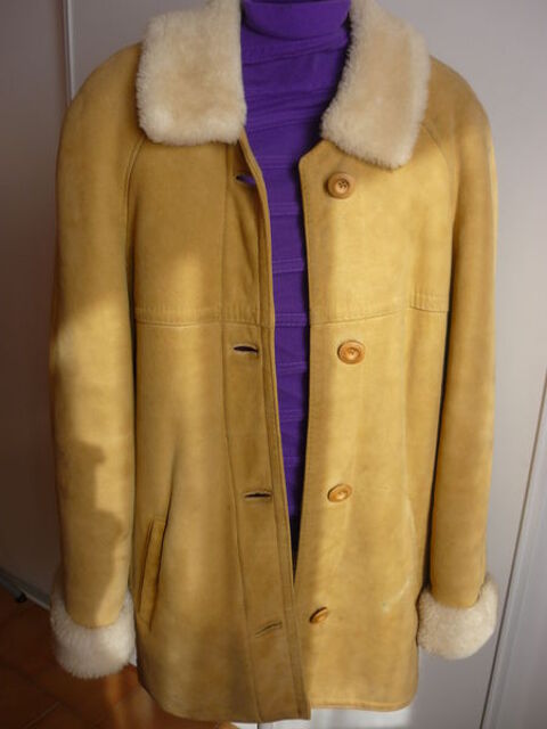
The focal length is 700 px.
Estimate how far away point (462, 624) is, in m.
0.993
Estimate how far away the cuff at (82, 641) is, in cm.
100.9
